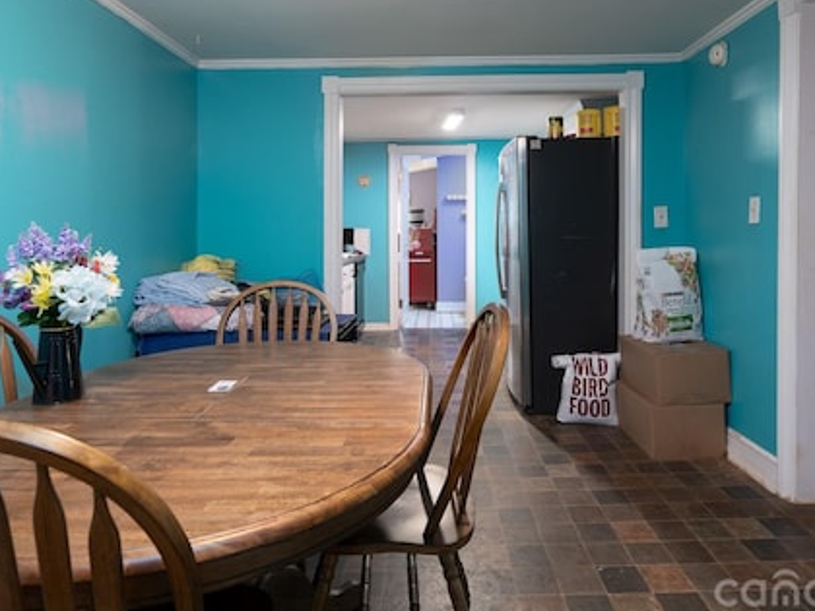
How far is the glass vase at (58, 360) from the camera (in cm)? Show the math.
Edges: (58, 326), (58, 403)
True size ≈ 18.8 cm
Size in pixels = 403 - 326 = 77 px
Focal length ≈ 580 px
Distance = focal length × true size / size in pixels = 580 × 18.8 / 77 = 141.6 cm
